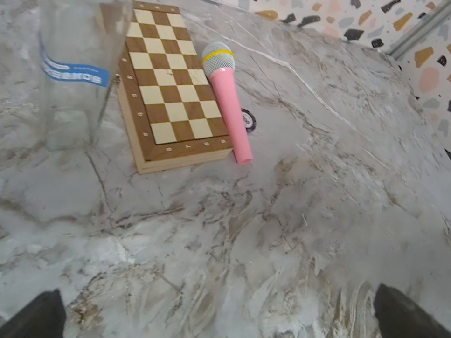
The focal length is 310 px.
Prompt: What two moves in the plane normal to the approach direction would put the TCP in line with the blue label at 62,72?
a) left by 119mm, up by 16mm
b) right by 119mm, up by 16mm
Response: a

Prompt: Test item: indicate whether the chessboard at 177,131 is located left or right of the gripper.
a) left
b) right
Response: a

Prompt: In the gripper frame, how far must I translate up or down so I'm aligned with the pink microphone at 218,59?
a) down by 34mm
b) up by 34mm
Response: a

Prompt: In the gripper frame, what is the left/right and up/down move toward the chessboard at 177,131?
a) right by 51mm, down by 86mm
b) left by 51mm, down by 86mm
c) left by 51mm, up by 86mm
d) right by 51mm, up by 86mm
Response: b

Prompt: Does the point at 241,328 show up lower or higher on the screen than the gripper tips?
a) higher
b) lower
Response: b

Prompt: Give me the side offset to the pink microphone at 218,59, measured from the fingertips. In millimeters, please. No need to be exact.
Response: left by 3mm

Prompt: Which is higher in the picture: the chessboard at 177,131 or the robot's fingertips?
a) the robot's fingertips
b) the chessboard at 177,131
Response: b

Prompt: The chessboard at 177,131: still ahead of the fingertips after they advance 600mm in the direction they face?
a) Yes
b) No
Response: b

